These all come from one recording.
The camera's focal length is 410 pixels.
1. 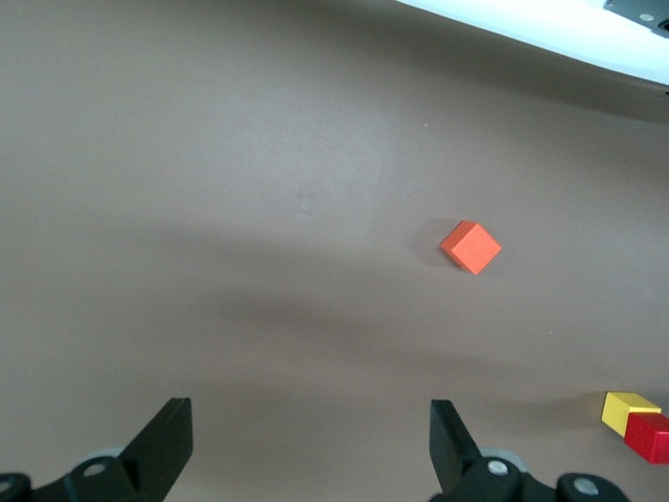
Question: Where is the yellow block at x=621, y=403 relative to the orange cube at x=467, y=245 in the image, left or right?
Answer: Right

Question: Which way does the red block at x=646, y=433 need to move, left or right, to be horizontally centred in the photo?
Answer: Left

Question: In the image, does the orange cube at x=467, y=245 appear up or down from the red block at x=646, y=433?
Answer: Up

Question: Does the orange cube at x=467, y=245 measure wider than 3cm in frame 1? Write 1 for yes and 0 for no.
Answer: 1

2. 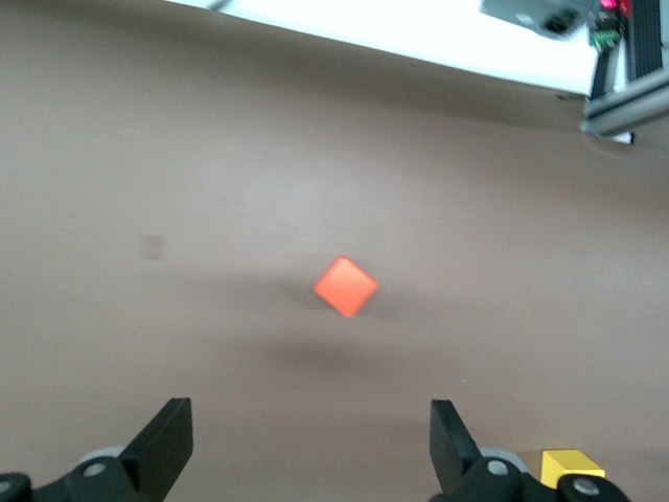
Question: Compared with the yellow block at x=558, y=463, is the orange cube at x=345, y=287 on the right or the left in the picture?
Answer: Left

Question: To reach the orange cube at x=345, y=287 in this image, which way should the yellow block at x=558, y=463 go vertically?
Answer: Up

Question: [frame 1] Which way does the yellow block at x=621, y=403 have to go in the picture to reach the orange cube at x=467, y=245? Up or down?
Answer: Up

